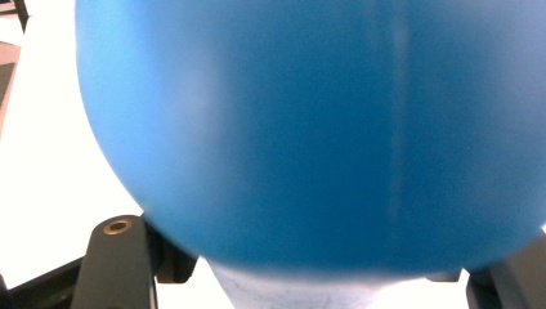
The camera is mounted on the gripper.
excess range of the spot at x=58, y=70 relative to the spot at x=14, y=137 = 52 mm
excess range of the spot at x=68, y=121 relative to the spot at x=22, y=201 = 44 mm
the spot at x=77, y=206 z-depth = 193 mm
depth to the spot at x=27, y=183 = 206 mm
the spot at x=57, y=161 observed depth = 217 mm
